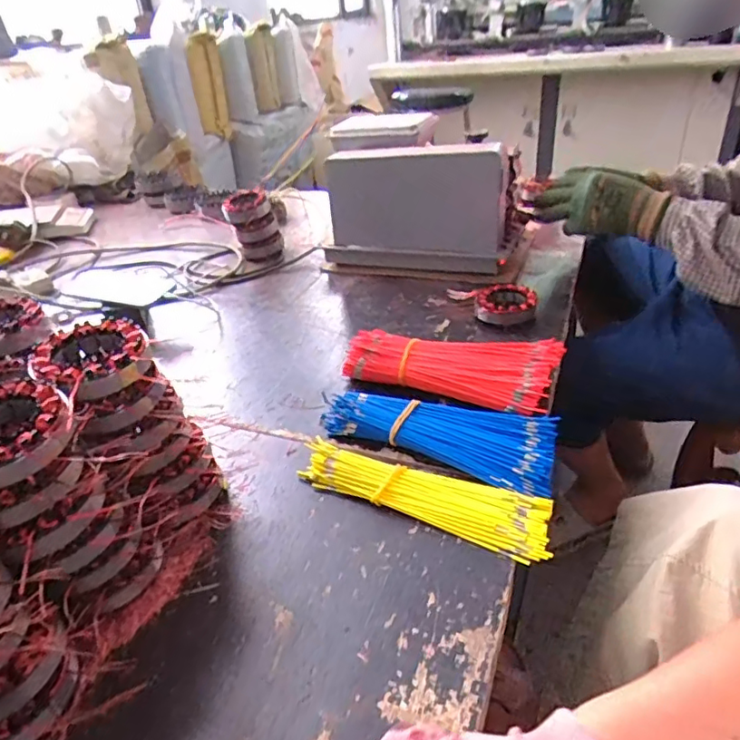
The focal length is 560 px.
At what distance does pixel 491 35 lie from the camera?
98.29 inches

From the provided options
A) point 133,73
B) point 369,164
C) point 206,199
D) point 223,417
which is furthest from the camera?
point 133,73

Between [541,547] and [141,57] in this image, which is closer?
[541,547]

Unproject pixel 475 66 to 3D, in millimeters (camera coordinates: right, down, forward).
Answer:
(446, -1279, 2347)

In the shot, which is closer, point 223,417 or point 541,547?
point 541,547

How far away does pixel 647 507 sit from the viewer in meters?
0.602

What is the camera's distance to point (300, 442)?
61.2 centimetres

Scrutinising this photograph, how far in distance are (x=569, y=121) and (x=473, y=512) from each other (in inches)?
91.54

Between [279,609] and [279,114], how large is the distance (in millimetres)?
2348

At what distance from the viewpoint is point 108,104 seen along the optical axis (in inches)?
62.01

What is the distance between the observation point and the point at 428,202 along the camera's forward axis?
0.880 meters

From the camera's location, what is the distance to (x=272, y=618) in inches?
17.46

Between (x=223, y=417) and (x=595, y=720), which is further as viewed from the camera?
(x=223, y=417)

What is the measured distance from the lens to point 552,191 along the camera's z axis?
2.826 feet

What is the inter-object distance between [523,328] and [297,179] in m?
2.099

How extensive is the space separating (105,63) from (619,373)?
1645mm

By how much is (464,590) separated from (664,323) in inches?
22.31

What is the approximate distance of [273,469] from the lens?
22.96 inches

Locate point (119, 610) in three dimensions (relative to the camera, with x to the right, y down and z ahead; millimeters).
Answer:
(-207, 199, 460)

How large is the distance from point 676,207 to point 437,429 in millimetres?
464

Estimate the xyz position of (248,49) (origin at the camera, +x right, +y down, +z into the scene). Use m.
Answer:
(-0.490, -1.298, 2.253)

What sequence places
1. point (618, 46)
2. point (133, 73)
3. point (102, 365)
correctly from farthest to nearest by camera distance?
point (618, 46), point (133, 73), point (102, 365)

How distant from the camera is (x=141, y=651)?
1.399ft
